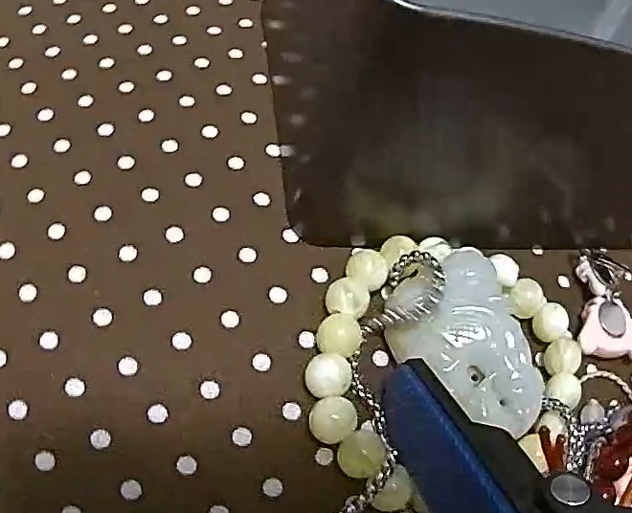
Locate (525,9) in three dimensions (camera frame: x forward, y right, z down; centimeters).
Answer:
(9.3, 3.9, -4.1)

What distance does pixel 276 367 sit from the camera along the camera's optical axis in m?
0.12

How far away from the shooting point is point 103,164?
0.13m

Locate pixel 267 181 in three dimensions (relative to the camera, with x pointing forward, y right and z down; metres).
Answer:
(0.143, -0.012, -0.018)

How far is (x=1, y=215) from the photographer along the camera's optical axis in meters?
0.12

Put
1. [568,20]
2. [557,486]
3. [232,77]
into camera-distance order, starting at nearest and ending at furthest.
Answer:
[557,486] < [568,20] < [232,77]

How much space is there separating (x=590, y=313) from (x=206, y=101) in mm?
115

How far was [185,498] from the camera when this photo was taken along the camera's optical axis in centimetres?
10.2

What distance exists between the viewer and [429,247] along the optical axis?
0.448 feet

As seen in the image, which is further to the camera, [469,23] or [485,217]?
[485,217]

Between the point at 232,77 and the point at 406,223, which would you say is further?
the point at 232,77

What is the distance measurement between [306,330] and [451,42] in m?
0.07

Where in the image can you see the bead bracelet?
(347, 368)

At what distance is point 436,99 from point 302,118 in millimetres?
36

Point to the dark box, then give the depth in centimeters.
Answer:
(509, 111), 10.6 centimeters

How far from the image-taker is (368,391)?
121 millimetres

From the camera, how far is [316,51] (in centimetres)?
11.3

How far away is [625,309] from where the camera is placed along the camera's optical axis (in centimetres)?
14.5

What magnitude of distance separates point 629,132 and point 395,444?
81 mm
